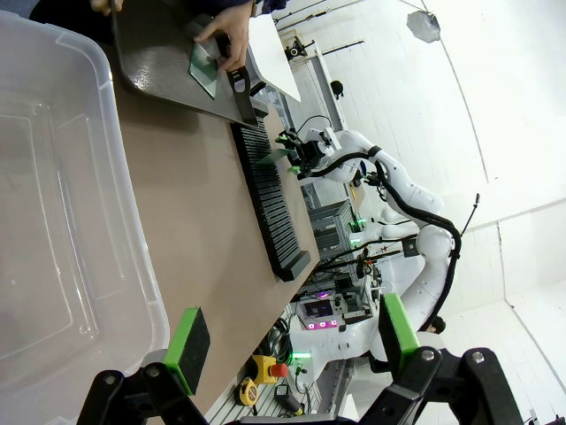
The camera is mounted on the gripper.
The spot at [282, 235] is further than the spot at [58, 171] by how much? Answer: 0.54m
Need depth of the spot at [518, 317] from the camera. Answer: 3.40m
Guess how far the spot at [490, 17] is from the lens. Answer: 3.13m
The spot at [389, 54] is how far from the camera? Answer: 3.78m
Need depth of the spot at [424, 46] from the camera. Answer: 3.60m
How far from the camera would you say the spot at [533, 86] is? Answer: 3.18m
